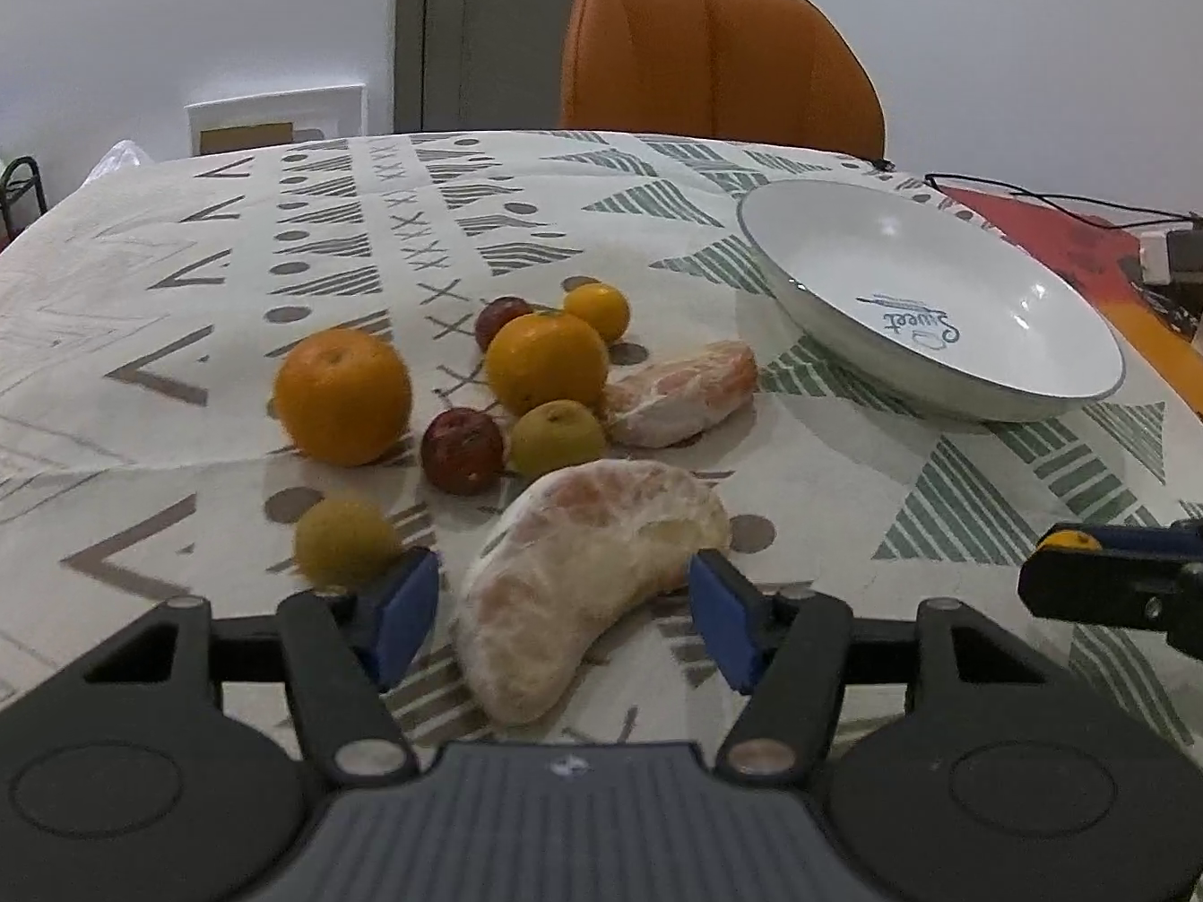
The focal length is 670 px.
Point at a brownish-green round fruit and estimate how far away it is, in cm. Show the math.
Position in the image: (556, 434)
Opposite edges: (510, 449), (599, 423)
Size in pixels = √((599 − 510)² + (449 − 423)²) = 93 px
Real size ≈ 2.6 cm
Depth = focal length × real size / size in pixels = 670 × 2.6 / 93 = 18.7 cm
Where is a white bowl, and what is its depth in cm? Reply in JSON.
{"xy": [924, 300], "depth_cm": 32.0}
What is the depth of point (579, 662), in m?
0.148
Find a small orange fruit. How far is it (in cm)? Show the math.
Position in the image: (341, 385)
Opposite edges: (326, 461), (359, 331)
Size in pixels = √((359 − 326)² + (461 − 331)²) = 134 px
Real size ≈ 3.9 cm
Depth = focal length × real size / size in pixels = 670 × 3.9 / 134 = 19.5 cm
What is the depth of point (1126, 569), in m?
0.114
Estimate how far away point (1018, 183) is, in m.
0.871
